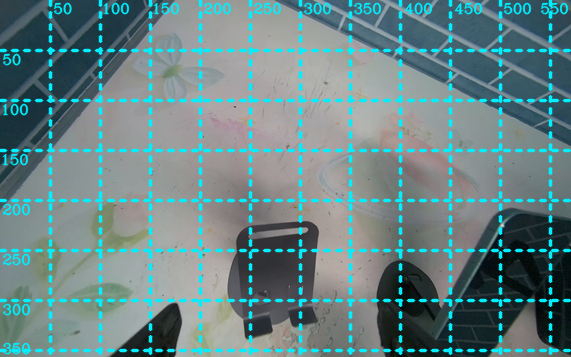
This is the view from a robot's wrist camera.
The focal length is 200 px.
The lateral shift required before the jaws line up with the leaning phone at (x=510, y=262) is 17 centimetres right.
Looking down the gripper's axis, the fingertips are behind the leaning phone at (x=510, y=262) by 5 centimetres.
